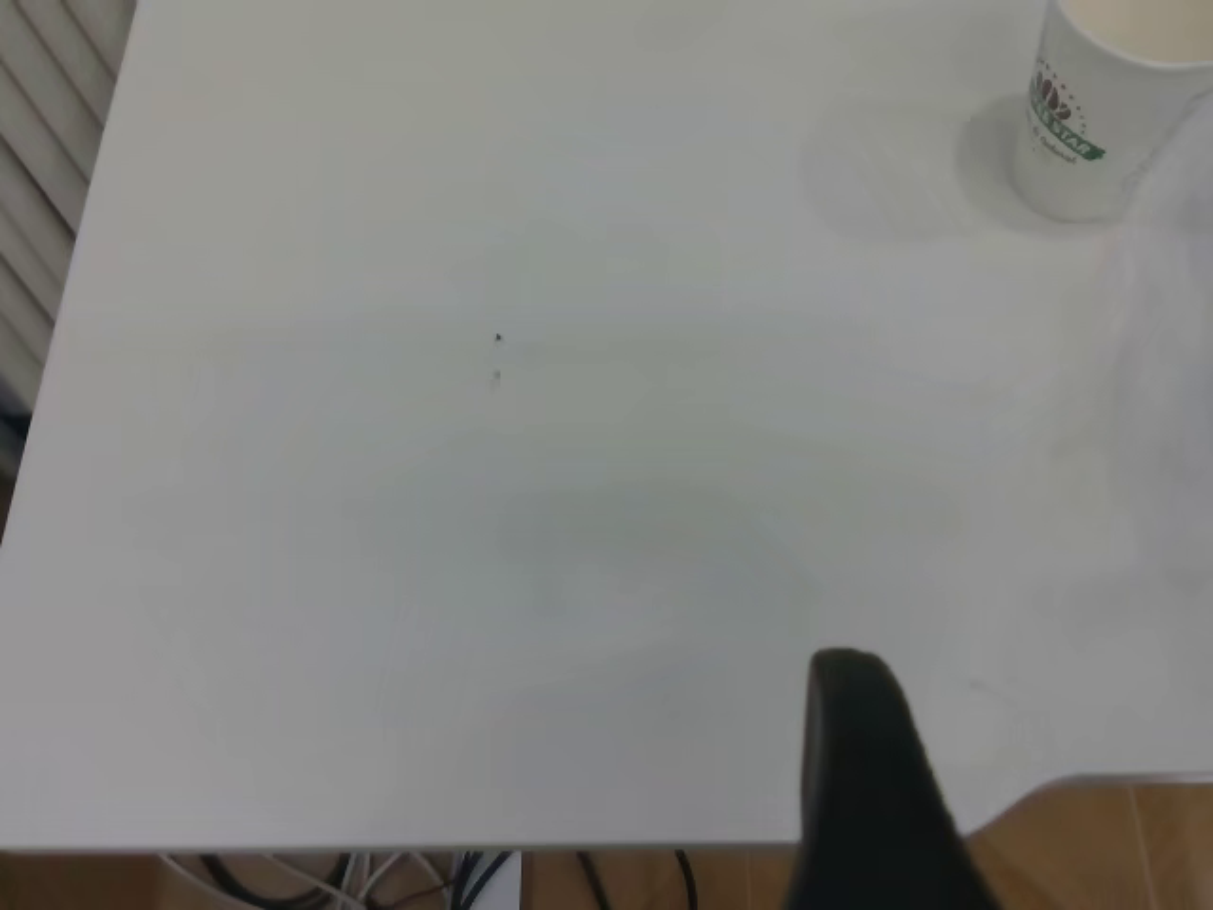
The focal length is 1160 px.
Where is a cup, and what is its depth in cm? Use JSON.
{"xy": [1105, 105], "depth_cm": 49.2}
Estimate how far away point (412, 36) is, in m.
0.64
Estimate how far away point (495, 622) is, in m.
0.49
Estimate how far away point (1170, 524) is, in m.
0.49
